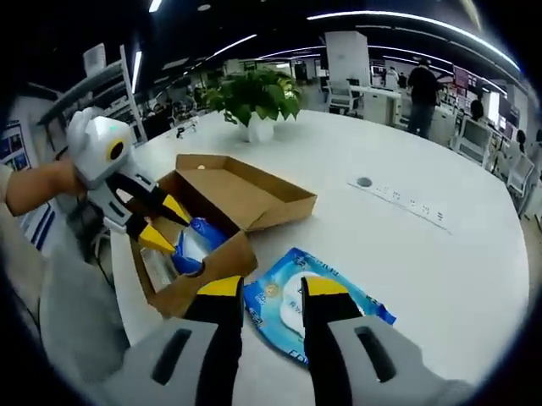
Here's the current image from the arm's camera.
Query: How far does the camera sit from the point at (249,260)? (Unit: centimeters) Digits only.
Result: 24.2
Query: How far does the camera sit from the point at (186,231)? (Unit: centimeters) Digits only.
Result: 26.4
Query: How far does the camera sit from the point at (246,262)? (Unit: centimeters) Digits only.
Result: 23.8
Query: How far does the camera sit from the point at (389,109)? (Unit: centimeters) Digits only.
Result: 221.0
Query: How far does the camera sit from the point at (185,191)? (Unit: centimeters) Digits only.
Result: 37.9
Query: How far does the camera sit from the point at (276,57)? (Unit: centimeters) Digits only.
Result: 475.6
